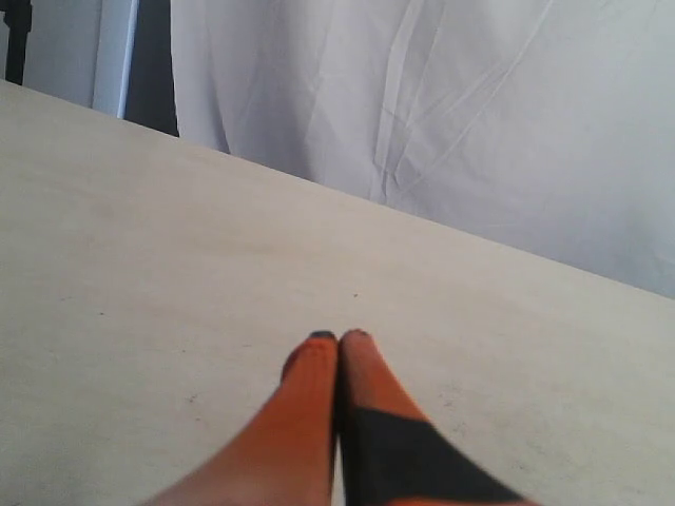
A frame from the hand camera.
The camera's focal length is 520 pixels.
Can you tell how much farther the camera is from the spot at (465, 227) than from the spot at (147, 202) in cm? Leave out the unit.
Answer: 34.5
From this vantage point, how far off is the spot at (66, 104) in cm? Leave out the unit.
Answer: 65.8
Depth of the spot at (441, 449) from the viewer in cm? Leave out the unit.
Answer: 7.2
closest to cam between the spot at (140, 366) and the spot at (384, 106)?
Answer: spot at (140, 366)
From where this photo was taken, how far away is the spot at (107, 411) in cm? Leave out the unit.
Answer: 30.6
